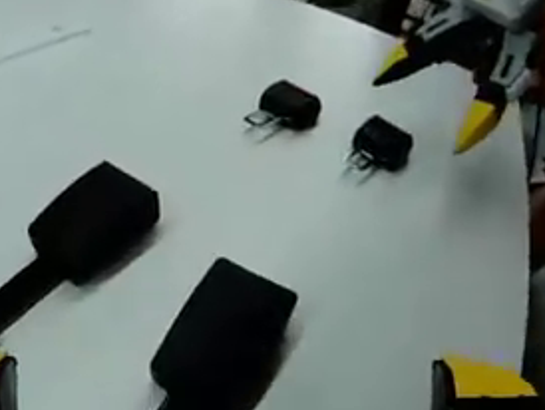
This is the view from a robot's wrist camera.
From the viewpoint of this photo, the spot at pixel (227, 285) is 21.1 cm away.
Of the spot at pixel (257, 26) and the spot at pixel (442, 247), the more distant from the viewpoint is the spot at pixel (257, 26).
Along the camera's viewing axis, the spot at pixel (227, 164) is 33.4 cm out.
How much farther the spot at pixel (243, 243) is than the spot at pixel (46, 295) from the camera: 6.6 cm.
